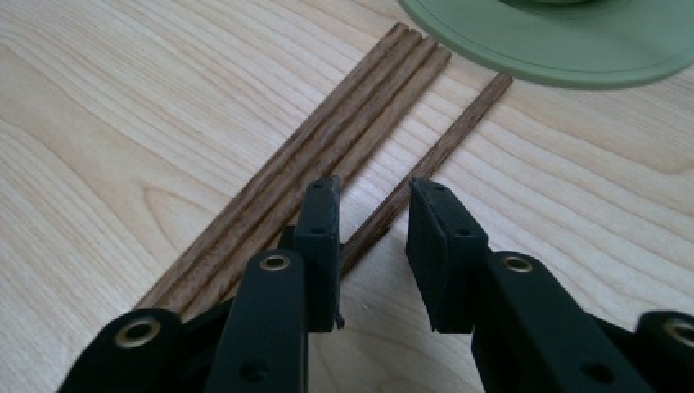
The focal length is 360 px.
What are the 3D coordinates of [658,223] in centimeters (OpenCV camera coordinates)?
(10.5, 0.9, 11.8)

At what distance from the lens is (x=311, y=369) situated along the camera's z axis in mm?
96

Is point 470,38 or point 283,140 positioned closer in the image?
point 283,140

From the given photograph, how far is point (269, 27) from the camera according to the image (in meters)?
0.16

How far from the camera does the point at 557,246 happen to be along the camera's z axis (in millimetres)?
113

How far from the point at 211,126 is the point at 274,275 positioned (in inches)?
3.43

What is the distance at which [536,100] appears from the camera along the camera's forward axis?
0.14 metres

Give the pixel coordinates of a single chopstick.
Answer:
[434,154]

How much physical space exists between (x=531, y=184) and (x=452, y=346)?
6.3 centimetres

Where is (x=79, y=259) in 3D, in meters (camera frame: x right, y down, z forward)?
(-0.083, 0.019, 0.110)

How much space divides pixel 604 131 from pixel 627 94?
0.03 m

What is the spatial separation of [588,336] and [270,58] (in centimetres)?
14.4

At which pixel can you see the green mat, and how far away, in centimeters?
(573, 49), 15.0 centimeters

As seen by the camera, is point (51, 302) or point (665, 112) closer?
point (51, 302)

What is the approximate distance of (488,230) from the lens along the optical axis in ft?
0.38

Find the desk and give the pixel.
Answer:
[123, 123]

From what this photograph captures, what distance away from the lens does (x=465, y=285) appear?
7.4 cm

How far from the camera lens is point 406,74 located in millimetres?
138

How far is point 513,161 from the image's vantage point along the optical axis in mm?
128

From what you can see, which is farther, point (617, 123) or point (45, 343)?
point (617, 123)
